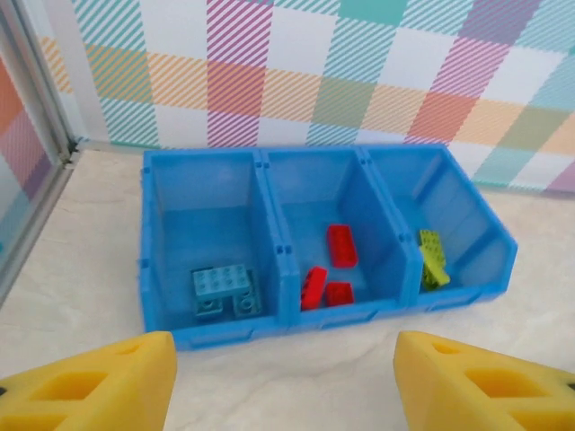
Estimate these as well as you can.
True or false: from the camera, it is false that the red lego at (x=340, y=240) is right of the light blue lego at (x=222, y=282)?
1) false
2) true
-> 1
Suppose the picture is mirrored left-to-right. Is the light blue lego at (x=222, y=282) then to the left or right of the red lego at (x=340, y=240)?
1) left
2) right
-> 2
